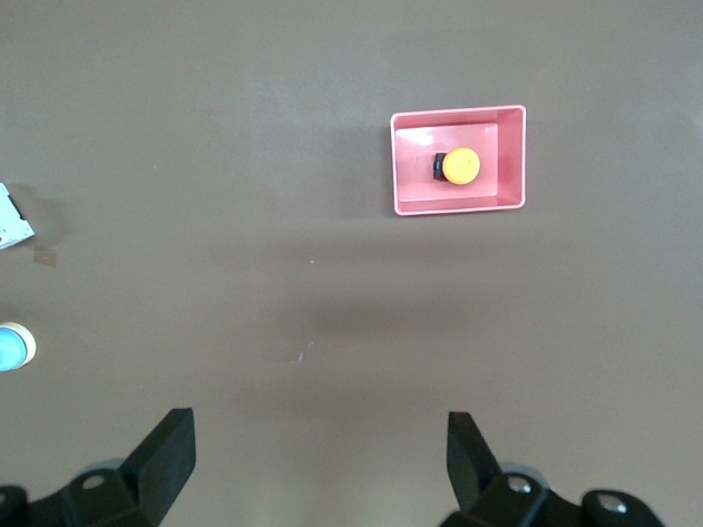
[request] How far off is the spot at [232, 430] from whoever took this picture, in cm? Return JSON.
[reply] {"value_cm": 61.0}
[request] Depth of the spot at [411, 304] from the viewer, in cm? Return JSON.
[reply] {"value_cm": 57.2}
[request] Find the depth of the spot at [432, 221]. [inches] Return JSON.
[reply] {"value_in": 21.7}
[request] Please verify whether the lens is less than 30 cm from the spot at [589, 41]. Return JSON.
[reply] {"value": false}
